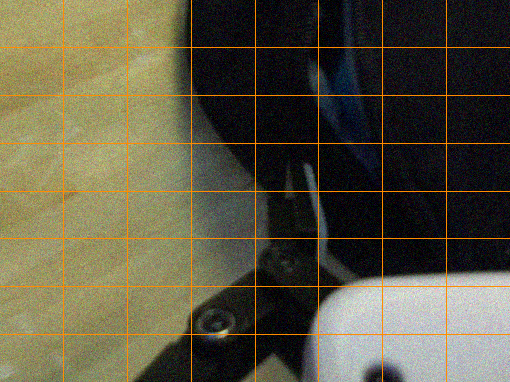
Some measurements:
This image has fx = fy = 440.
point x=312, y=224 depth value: 127 mm
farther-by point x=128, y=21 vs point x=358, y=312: 161 mm
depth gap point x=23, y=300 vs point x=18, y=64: 38 mm
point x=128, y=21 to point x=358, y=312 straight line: 219 mm
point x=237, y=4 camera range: 236 mm
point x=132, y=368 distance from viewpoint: 316 mm
